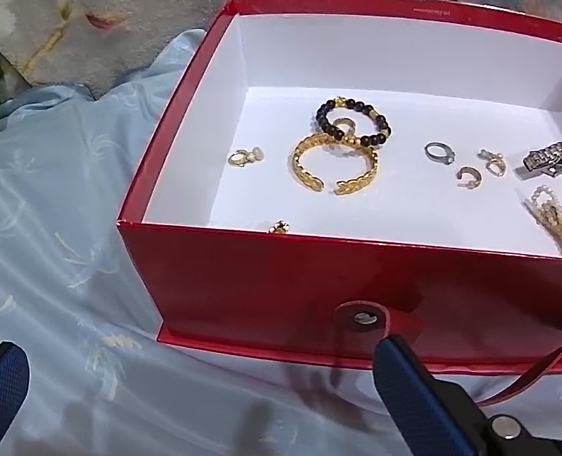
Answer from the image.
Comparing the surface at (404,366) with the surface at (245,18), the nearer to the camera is the surface at (404,366).
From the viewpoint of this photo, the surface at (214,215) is 273 mm away.
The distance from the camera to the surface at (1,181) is 290 mm.
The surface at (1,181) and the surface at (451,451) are 351 mm apart.
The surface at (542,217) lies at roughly 260 mm from the camera.
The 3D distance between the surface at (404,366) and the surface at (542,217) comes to 230 mm.
